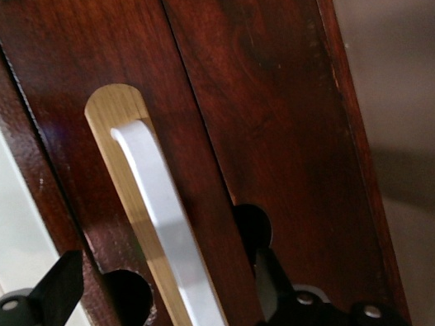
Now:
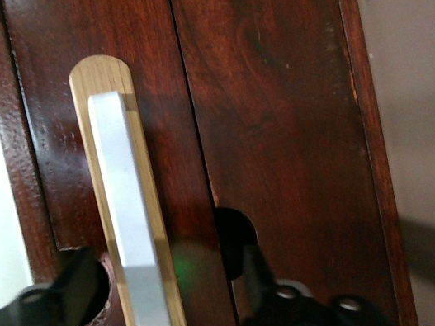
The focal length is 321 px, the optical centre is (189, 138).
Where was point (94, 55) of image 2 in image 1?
[105, 85]
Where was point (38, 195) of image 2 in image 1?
[72, 228]
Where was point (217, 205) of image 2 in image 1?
[235, 204]
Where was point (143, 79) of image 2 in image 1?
[154, 100]
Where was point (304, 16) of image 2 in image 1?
[288, 16]
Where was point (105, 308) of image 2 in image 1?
[152, 312]
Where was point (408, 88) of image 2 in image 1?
[383, 75]
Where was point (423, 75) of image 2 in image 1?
[396, 65]
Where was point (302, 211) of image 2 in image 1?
[304, 193]
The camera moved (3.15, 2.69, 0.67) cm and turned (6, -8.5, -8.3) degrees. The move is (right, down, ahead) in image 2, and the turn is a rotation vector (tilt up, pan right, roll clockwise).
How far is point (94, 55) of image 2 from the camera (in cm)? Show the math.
Same point in image 1: (105, 85)
Lens distortion: small
With the camera's turn undone = (105, 85) rotated by (-6, 8.5, 8.3) degrees = (161, 112)
Shift in x = 161 - 94 = 67 px
Pixels from centre = 161 - 189 = -28 px
Depth = (focal length · move right - pixels from centre · move ahead) / shift = (321 · 3.15 - (-28) · 0.67) / 67 = (1011.15 - (-18.76)) / 67 = 1029.91 / 67 = 15.4 cm
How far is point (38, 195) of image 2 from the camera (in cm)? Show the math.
Same point in image 1: (72, 228)
Lens distortion: small
With the camera's turn undone = (72, 228) rotated by (-6, 8.5, 8.3) degrees = (107, 246)
Shift in x = 107 - 38 = 69 px
Pixels from centre = 107 - 189 = -82 px
Depth = (focal length · move right - pixels from centre · move ahead) / shift = (321 · 3.15 - (-82) · 0.67) / 69 = (1011.15 - (-54.94)) / 69 = 1066.09 / 69 = 15.5 cm
